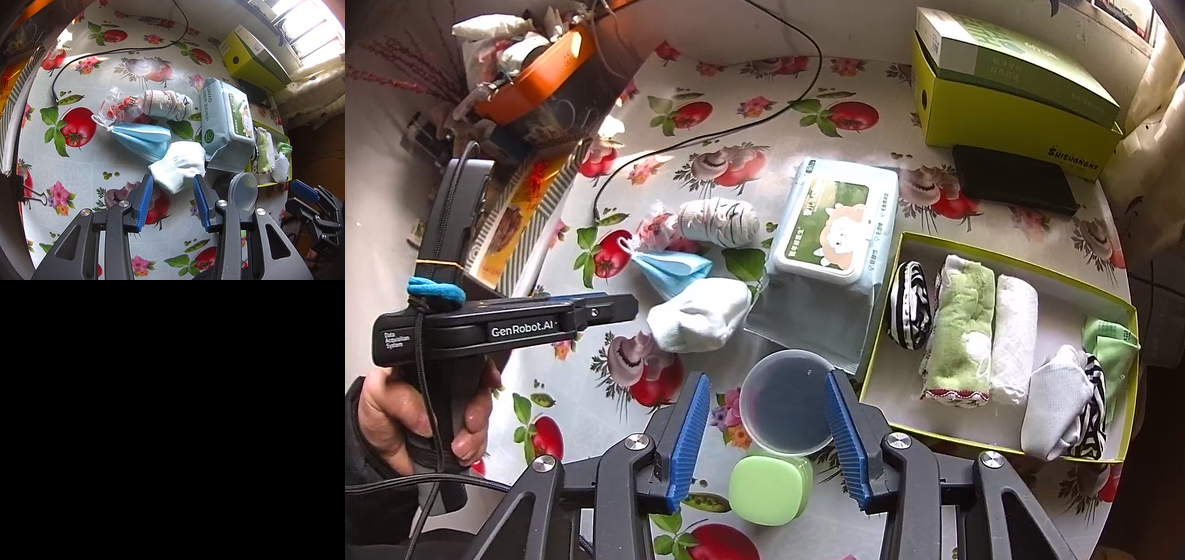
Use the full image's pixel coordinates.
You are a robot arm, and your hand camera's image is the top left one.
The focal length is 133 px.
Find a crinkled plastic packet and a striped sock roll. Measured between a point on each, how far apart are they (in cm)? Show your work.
Crinkled plastic packet: pixel (117, 105), depth ≈ 17.8 cm
Striped sock roll: pixel (168, 104), depth ≈ 18.9 cm
Offset across the image ≈ 7.4 cm
Depth offset = 18.9 - 17.8 = 1.1 cm
Distance = √(offset across the image² + depth offset²) = √(7.4² + 1.1²) = 7.5 cm
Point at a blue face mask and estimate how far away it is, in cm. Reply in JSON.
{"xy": [143, 139], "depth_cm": 18.3}
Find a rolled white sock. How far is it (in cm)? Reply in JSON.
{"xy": [180, 165], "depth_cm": 17.6}
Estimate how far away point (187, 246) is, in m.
0.191
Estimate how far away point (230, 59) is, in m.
0.318
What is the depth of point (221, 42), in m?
0.333
